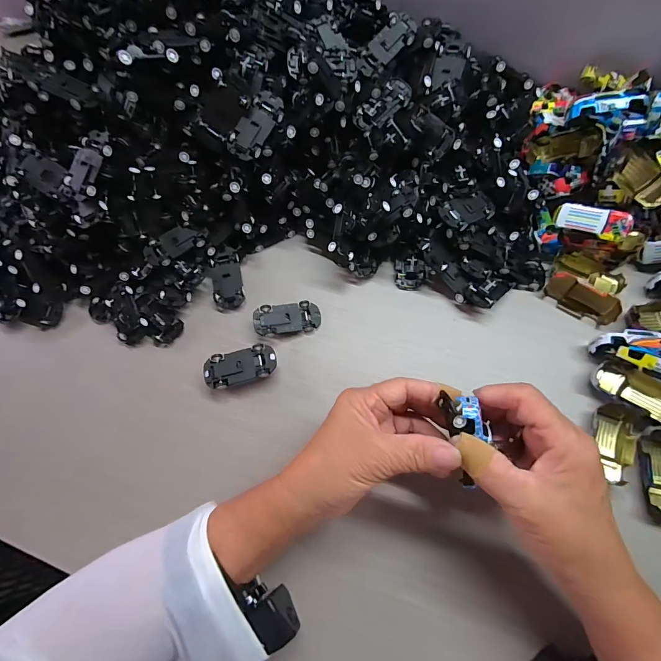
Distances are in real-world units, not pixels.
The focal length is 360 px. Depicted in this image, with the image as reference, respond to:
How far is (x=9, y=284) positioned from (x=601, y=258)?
1.927 ft

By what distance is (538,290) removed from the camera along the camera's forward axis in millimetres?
363

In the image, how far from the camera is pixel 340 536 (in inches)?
11.53

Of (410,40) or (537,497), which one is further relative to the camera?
(410,40)

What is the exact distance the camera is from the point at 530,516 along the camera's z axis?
20.4cm

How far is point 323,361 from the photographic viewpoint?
34.3 centimetres

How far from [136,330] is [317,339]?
0.178m

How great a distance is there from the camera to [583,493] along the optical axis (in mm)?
204

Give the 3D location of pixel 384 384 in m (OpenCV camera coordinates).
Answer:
(0.039, 0.040, 0.265)

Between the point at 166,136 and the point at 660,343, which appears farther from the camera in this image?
the point at 166,136

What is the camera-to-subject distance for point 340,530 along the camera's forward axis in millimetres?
295

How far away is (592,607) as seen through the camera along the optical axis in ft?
0.661

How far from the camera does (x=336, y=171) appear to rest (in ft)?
1.207

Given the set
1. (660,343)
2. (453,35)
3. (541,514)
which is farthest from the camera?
(453,35)

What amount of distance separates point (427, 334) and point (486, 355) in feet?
0.189

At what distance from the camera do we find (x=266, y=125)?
32.7 centimetres

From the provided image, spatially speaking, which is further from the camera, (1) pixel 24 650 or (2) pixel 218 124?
(2) pixel 218 124

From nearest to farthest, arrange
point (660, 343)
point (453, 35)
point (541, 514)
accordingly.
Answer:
1. point (541, 514)
2. point (660, 343)
3. point (453, 35)

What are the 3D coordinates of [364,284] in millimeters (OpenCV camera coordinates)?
(36, -48, 377)

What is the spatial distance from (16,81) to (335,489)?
0.431 m

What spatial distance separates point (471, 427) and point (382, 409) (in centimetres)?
6.0

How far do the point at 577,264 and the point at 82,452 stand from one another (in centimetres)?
51.9

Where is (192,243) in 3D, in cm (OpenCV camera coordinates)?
(-13.9, -8.7, 36.4)
